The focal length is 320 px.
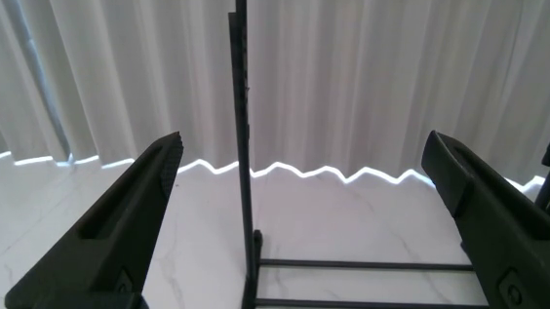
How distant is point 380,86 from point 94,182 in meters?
1.266

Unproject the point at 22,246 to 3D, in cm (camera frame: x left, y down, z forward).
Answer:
(84.6, 30.8, 105.3)

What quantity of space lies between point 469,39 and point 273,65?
72.4 cm

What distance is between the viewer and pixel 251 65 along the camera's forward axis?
4.028ft

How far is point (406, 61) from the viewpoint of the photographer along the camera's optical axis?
1.178 meters

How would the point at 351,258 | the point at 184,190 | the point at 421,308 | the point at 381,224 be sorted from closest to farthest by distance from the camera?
the point at 421,308, the point at 351,258, the point at 381,224, the point at 184,190

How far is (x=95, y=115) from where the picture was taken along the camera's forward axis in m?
1.348

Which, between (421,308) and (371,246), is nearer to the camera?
(421,308)

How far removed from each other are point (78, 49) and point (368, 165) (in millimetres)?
1287

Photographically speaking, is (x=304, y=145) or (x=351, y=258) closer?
(x=351, y=258)

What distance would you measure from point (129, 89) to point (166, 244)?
652mm

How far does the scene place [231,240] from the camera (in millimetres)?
1096

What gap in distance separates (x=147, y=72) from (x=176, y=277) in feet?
2.603

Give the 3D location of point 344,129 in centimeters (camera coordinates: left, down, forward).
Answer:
(-29.4, -10.6, 132.4)

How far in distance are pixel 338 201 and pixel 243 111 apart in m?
0.761

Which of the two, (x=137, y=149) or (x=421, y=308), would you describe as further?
(x=137, y=149)

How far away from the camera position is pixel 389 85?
1237 mm

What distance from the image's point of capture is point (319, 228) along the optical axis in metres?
1.154

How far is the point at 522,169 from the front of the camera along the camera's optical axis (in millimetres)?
1364

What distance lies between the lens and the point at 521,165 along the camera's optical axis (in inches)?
53.42

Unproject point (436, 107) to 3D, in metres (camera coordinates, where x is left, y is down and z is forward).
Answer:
(-0.657, -0.190, 1.264)

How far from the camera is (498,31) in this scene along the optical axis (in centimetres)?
109.2

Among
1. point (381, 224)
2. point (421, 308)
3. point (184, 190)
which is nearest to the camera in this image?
point (421, 308)
